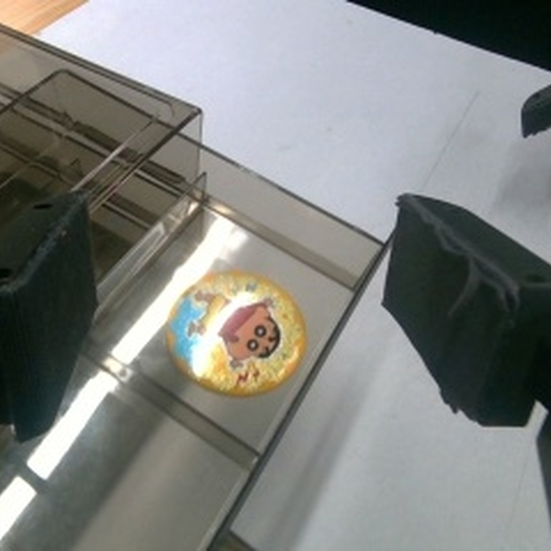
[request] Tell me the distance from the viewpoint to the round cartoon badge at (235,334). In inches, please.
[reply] approx. 6.2 inches
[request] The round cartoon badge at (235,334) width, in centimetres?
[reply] approx. 4.3 centimetres
